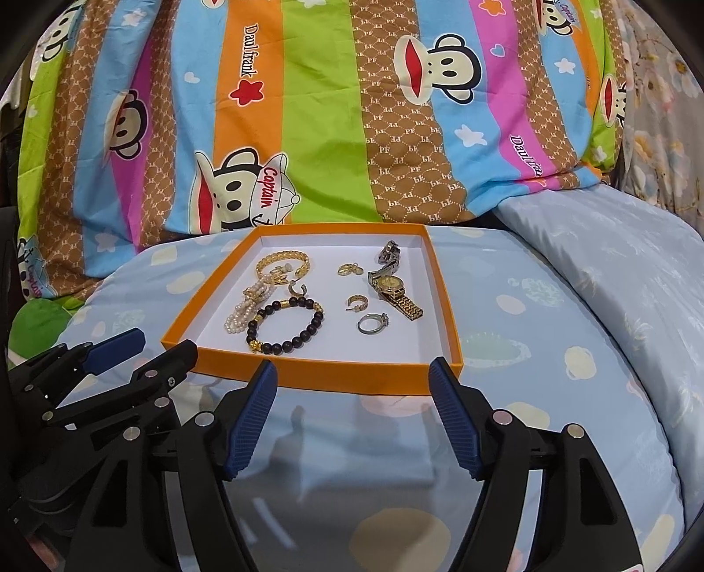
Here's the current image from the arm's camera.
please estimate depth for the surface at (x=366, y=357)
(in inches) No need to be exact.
Roughly 8 inches.
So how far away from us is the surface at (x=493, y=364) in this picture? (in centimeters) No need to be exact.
Roughly 17 centimeters.
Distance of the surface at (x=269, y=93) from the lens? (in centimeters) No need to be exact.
Roughly 40 centimeters.
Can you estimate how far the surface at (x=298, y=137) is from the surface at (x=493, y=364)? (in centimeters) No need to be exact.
Roughly 45 centimeters.
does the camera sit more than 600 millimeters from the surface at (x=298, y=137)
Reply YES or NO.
NO.
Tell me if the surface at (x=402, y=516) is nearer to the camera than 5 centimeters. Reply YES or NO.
NO.
